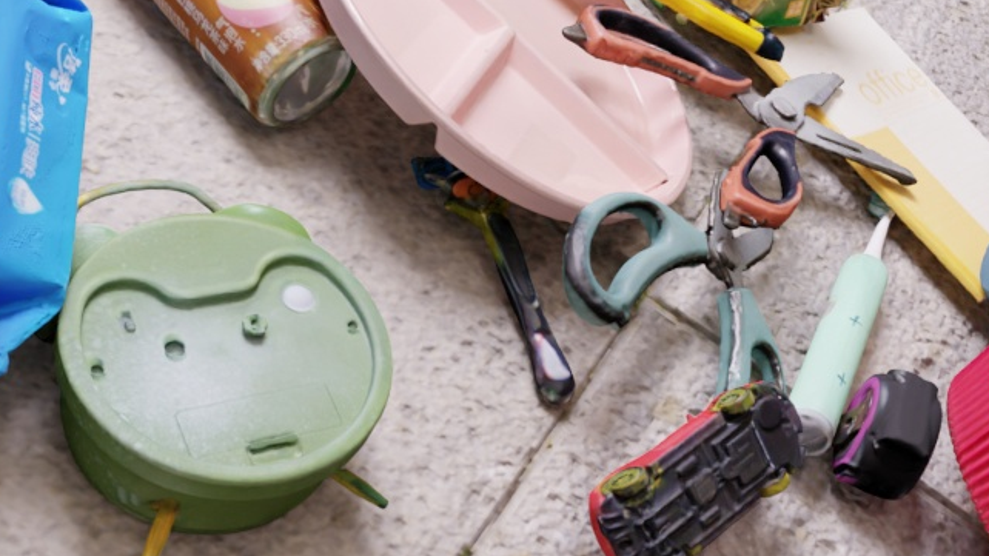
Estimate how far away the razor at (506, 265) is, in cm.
64.2
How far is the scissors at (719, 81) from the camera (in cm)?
74.3
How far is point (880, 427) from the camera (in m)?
0.64
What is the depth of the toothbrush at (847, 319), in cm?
72.8
